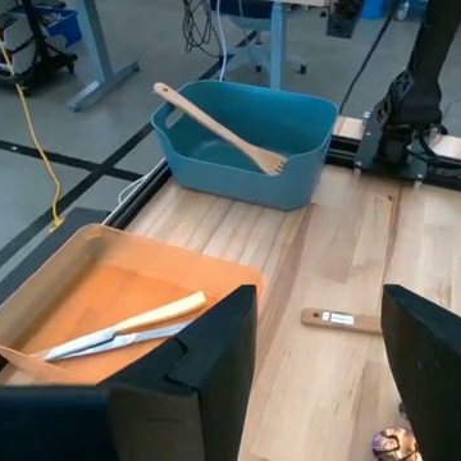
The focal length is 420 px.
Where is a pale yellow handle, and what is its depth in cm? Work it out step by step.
Position in the image: (179, 307)
Opposite edges: (117, 331), (205, 297)
Apparent size = sqrt((205 - 117)^2 + (331 - 297)^2) = 94 px
Physical size: about 11.0 cm
Depth = focal length * physical size / apparent size = 420 * 11.0 / 94 = 49.1 cm
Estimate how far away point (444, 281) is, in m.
0.58
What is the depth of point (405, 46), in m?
3.49
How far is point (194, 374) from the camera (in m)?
0.06
